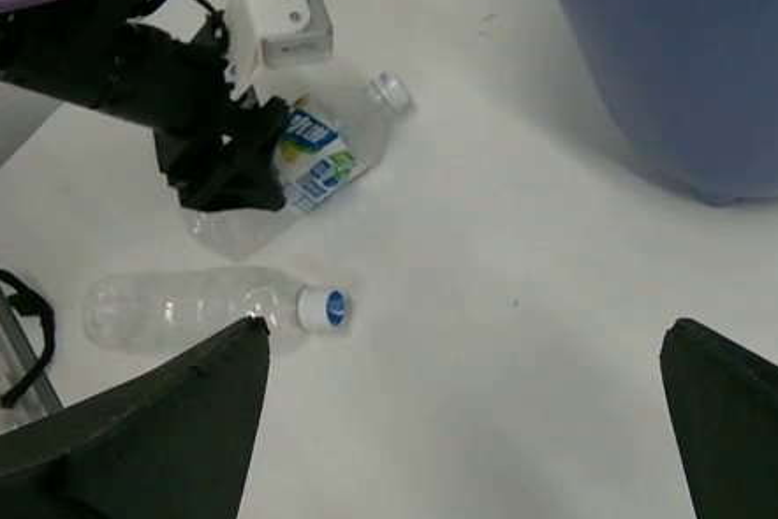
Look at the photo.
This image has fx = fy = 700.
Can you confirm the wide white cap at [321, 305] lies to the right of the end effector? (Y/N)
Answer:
N
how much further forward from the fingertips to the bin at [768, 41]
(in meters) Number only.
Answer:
0.134
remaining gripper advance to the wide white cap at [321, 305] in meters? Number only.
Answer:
0.210
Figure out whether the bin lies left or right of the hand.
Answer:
right
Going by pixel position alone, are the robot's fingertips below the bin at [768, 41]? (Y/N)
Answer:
Y
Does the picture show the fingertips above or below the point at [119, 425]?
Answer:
above
